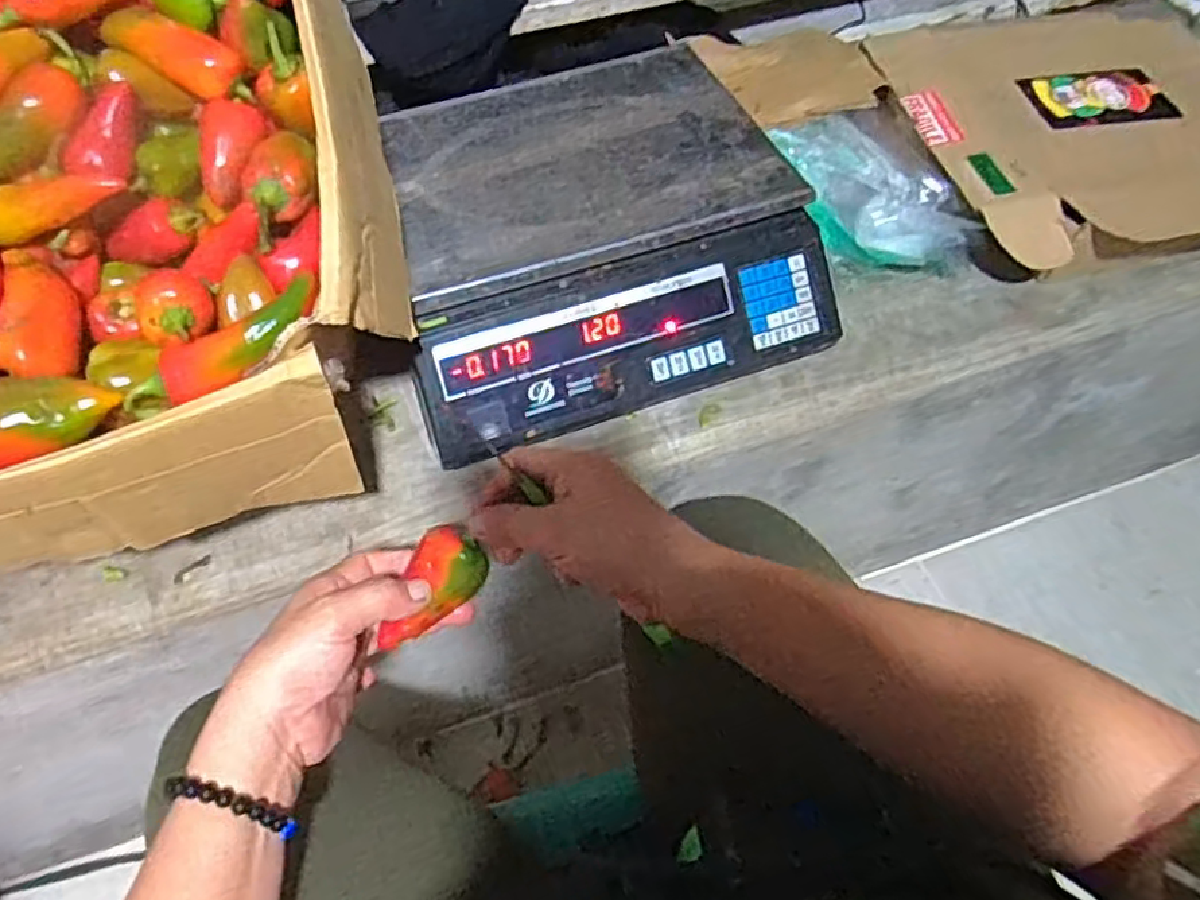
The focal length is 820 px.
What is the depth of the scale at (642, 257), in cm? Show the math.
Edge pixels: (415, 295), (814, 193)
Actual size ≈ 34.4 cm
Size in the image = √((814 - 415)² + (295 - 193)²) = 412 px
Depth = focal length × actual size / size in the image = 820 × 34.4 / 412 = 68.5 cm
